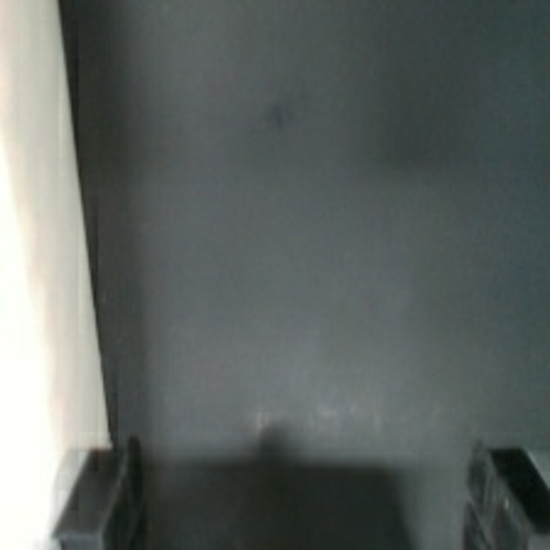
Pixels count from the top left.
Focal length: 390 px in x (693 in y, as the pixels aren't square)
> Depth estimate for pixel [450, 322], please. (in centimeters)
Around 12.3 centimeters.
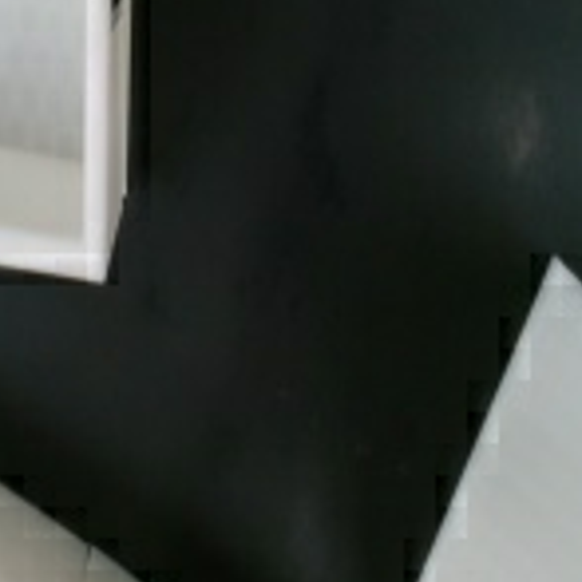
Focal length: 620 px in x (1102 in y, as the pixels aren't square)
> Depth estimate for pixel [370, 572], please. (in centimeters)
Around 21.2 centimeters.
